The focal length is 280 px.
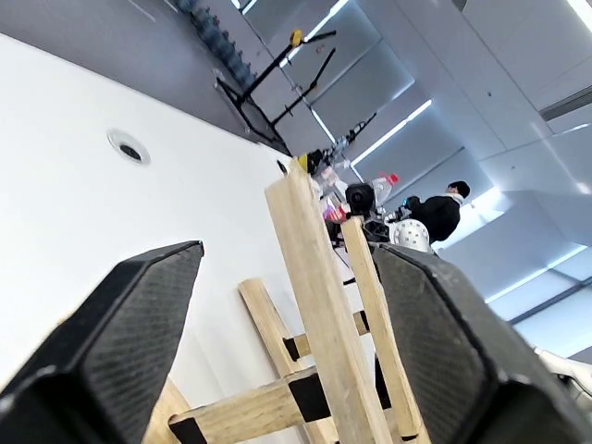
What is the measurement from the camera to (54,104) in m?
0.326

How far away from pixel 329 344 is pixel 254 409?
10.9cm

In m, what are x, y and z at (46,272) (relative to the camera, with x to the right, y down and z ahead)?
(-0.193, 0.027, 0.216)

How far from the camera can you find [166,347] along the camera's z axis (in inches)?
3.03

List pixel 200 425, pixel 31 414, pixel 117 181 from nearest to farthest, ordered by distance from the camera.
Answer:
pixel 31 414 < pixel 200 425 < pixel 117 181

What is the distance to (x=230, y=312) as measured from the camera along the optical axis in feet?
1.157

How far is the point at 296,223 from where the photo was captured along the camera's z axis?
125mm

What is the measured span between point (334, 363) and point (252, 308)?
26.1 cm

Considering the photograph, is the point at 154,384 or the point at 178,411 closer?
the point at 154,384

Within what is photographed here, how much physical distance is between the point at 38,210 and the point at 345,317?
27.6 cm

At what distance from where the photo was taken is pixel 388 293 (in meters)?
0.090

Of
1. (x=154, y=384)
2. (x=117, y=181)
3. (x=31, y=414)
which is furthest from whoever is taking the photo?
(x=117, y=181)

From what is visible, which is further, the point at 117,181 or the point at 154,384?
the point at 117,181

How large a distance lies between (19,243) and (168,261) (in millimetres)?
221

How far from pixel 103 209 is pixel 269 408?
0.850 ft

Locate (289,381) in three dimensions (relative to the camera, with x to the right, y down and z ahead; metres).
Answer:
(-0.005, 0.095, 0.185)

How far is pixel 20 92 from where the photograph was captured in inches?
11.58

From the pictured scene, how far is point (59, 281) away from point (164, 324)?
0.210m

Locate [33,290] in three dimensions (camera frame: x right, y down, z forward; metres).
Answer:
(-0.190, 0.039, 0.202)

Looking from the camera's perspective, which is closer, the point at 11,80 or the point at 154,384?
the point at 154,384

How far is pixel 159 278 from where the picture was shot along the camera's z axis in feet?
0.238

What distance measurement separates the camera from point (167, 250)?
8.1 cm

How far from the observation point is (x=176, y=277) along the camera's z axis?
0.083 m
